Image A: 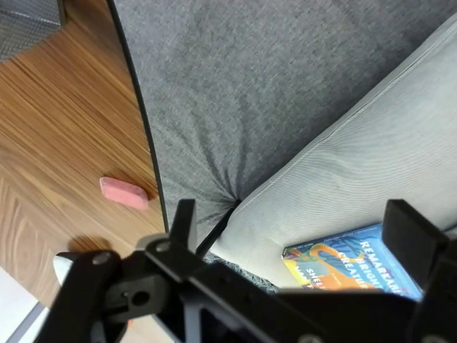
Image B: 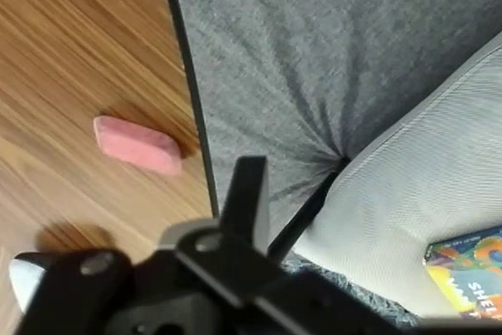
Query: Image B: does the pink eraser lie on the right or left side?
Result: left
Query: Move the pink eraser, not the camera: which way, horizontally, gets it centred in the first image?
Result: right
